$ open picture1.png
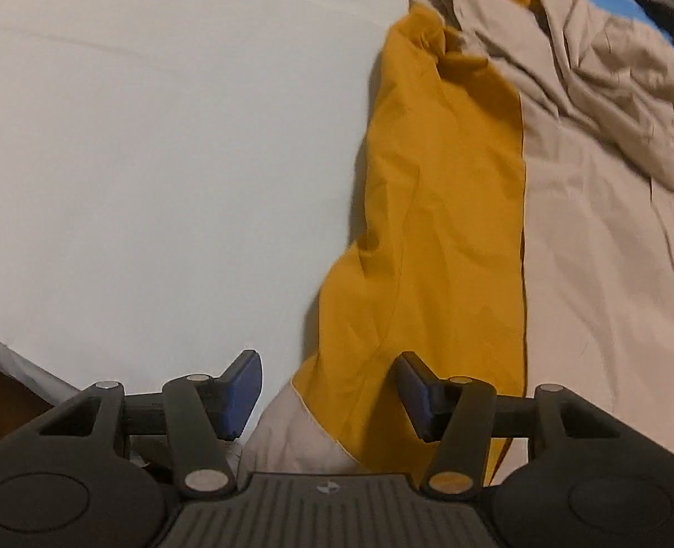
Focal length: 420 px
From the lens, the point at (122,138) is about 8.5 inches away.
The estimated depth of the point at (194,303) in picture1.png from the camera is 7.5 inches.
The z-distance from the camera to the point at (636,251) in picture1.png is 10.2 inches.
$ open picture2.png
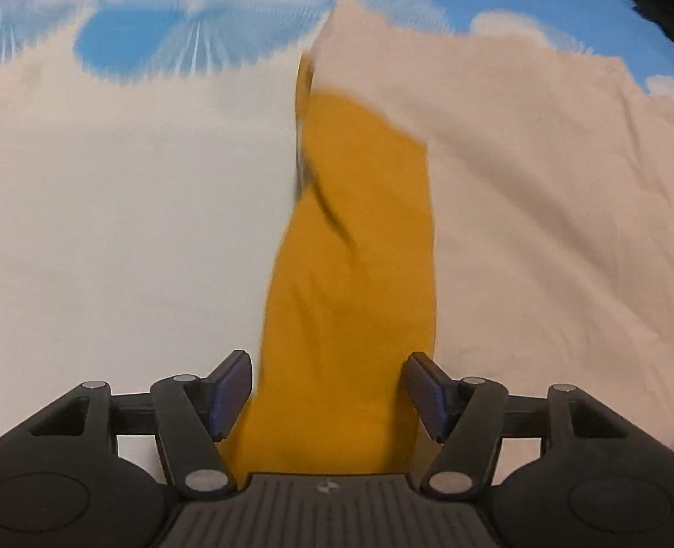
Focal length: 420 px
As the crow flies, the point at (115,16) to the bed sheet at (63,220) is 11.3 inches.
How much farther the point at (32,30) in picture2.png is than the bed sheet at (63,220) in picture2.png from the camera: 3.8 inches.
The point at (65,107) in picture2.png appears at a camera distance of 11.2 inches.
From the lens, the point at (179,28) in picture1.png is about 10.4 inches away.
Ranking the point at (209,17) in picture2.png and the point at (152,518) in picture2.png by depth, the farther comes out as the point at (209,17) in picture2.png.
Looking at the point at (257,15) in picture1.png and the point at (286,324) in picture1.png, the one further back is the point at (257,15) in picture1.png.
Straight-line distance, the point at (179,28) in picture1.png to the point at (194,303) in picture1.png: 8.8 inches.
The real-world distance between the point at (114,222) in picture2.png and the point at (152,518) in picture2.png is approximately 9.4 inches.
